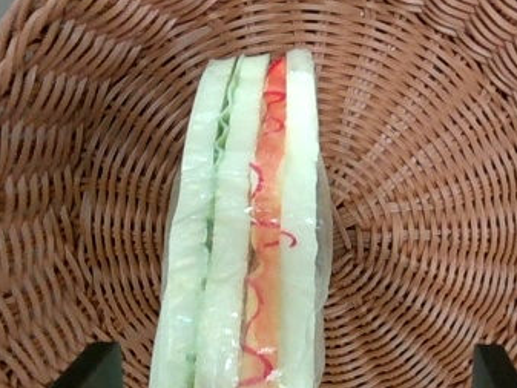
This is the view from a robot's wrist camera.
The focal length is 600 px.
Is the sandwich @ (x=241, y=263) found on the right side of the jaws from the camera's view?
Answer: No.
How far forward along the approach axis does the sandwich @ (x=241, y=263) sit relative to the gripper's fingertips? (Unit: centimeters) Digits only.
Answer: 3.4
